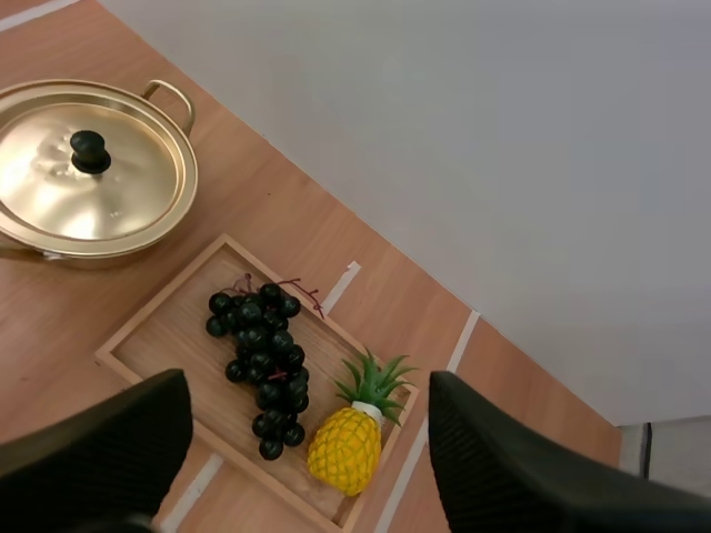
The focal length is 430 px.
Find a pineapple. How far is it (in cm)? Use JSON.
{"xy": [344, 450], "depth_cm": 35.5}
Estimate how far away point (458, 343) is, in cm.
52.8
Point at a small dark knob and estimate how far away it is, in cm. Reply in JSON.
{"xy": [90, 158], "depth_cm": 33.4}
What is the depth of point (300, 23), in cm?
39.9
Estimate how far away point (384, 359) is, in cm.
47.8
